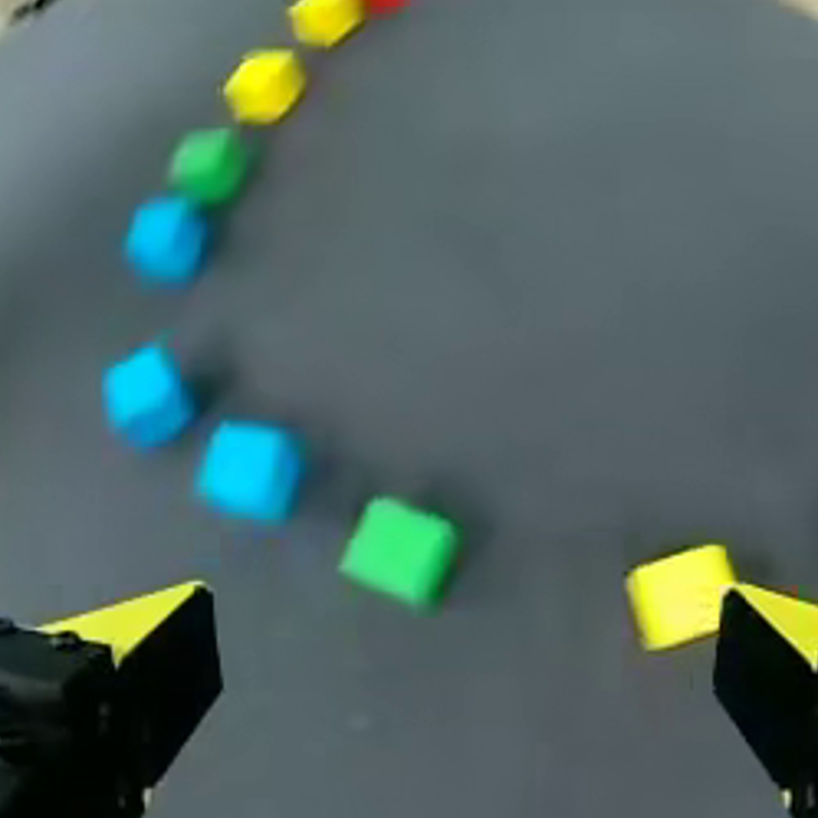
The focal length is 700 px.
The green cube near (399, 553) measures 3.7 cm across.
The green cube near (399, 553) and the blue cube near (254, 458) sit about 7.2 cm from each other.
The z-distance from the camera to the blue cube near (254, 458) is 26.8 cm.
